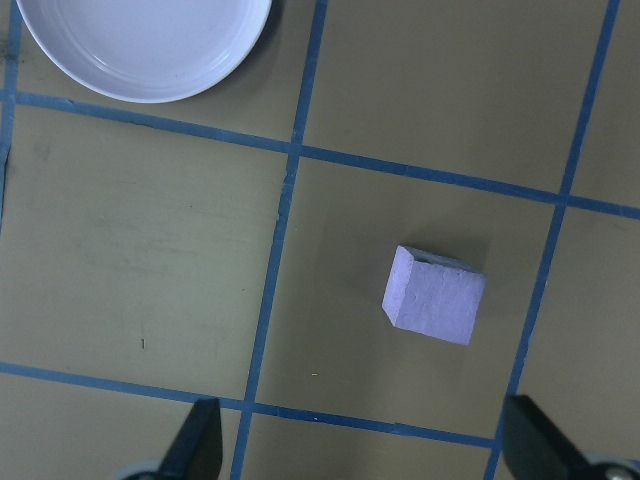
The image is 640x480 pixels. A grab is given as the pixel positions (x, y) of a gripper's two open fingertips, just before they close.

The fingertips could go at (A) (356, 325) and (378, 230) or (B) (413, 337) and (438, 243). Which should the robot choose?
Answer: B

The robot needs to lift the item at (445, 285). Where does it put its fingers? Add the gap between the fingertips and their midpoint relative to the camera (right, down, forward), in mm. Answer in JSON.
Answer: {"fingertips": [[418, 342], [441, 239]], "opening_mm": 90, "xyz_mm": [86, 46, 385]}

